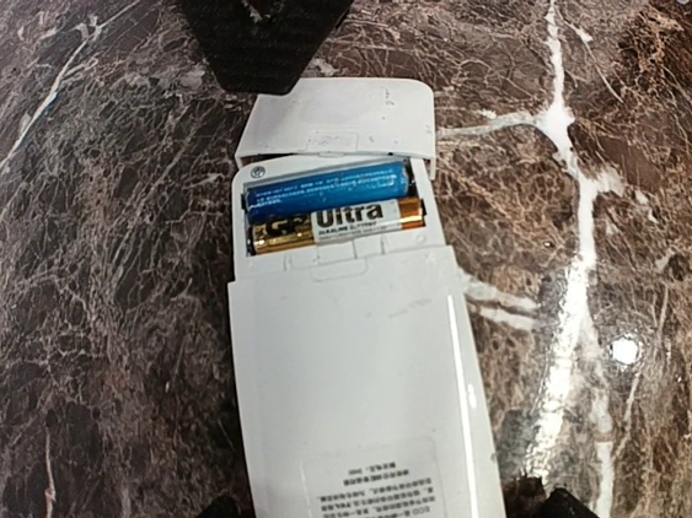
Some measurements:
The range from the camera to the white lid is 4 inches.
